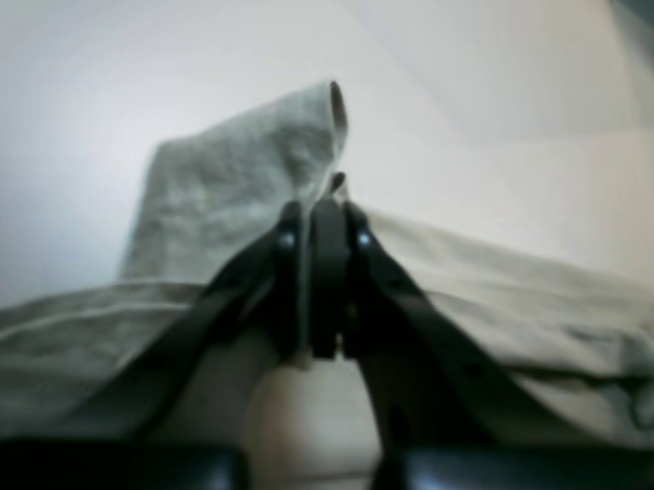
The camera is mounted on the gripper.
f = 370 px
From the camera's viewpoint, the closer of pixel <560, 218> and pixel <620, 172> is pixel <560, 218>.
The photo places pixel <578, 179> at a depth of 34.8 centimetres.
The estimated depth of pixel <111, 284> from the camera is 15.5 centimetres.
